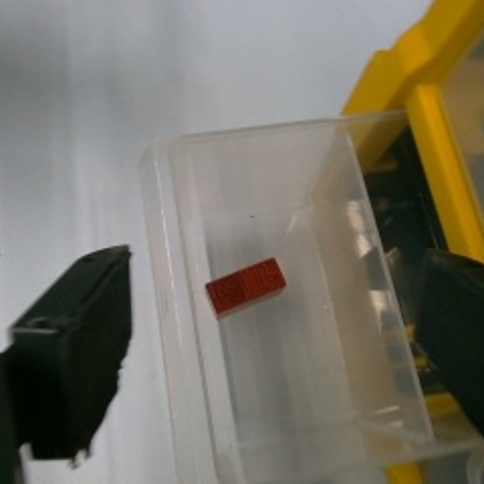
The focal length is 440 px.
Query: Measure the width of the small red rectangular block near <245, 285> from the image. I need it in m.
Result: 0.015m
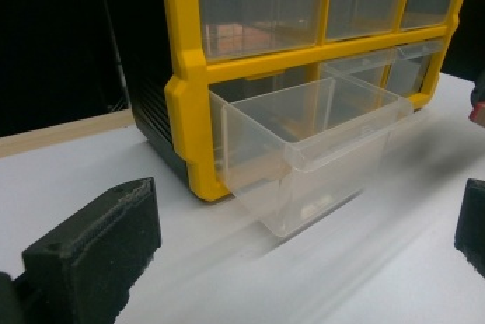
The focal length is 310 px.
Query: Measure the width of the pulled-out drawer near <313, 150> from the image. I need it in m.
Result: 0.137m
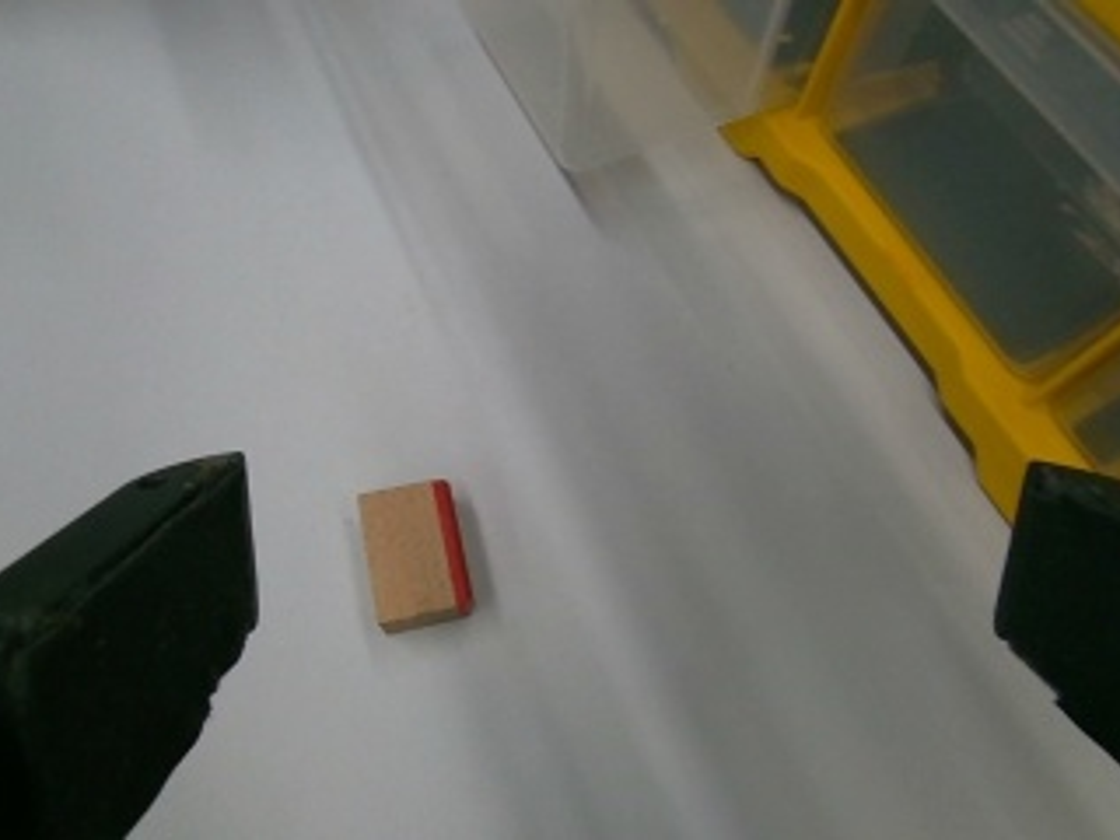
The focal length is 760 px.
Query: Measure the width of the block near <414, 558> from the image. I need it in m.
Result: 0.025m
